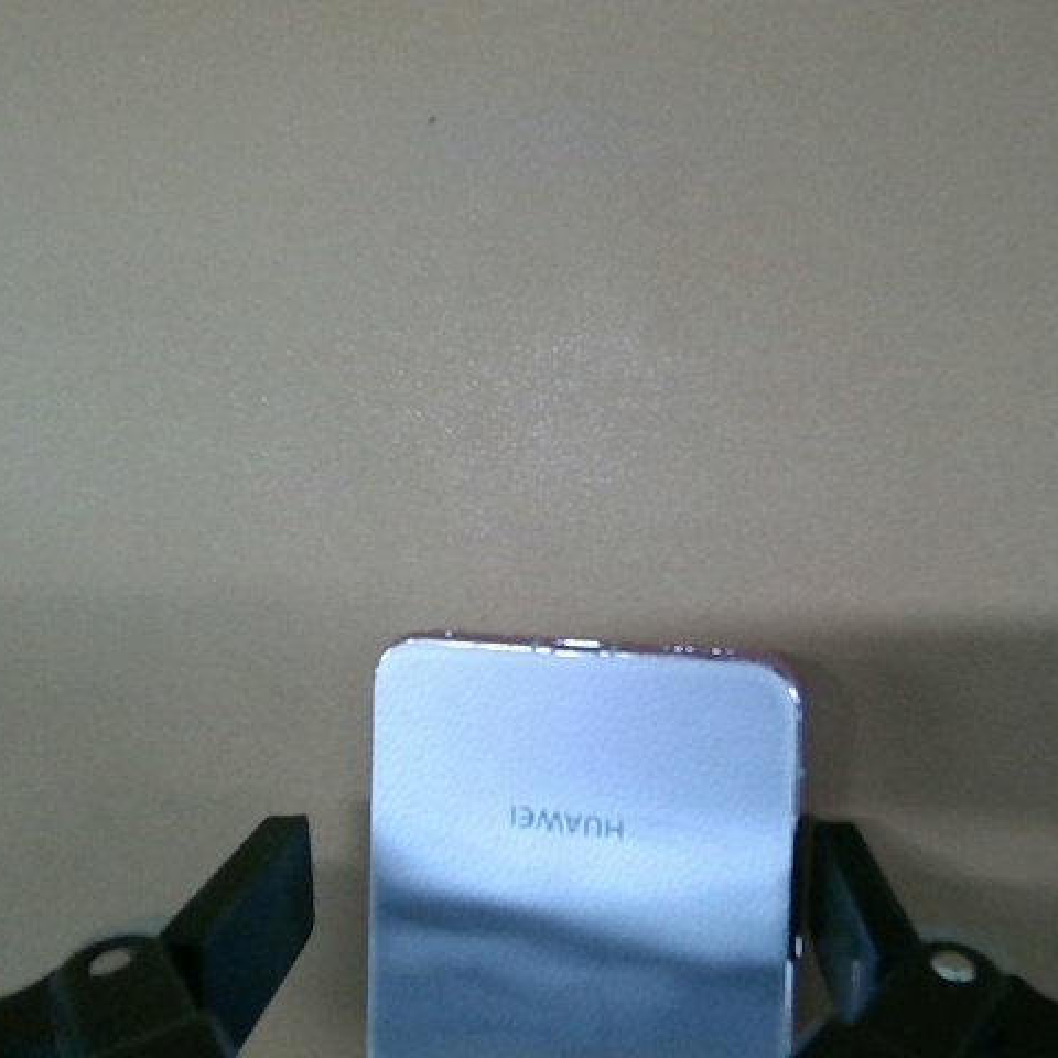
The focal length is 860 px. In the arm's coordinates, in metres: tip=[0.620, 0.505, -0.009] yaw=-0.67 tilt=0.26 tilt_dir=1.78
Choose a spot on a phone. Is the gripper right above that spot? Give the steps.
Phone: pixel (580, 871)
Where the gripper would land: (571, 842)
Gap right in the image ≈ 0.008 m
Gap up in the image ≈ 0.003 m
Image right, in the arm's axes = (cos(yaw), sin(yaw)) = (cos(-0.67), sin(-0.67)) = (0.784, -0.621)
Image up, in the arm's axes = (-sin(yaw), cos(yaw)) = (0.621, 0.784)
Move = gap right × image right + gap up × image up = 0.008 × (0.784, -0.621) + 0.003 × (0.621, 0.784) = (0.008, -0.003) m
Goal = tip + move = (0.620, 0.505) + (0.008, -0.003) = (0.628, 0.502) m
Length of the move = √(0.008² + (-0.003)²) = 0.009 m
Lined up (within 0.02 m)? 0.009 < 0.02, so yes
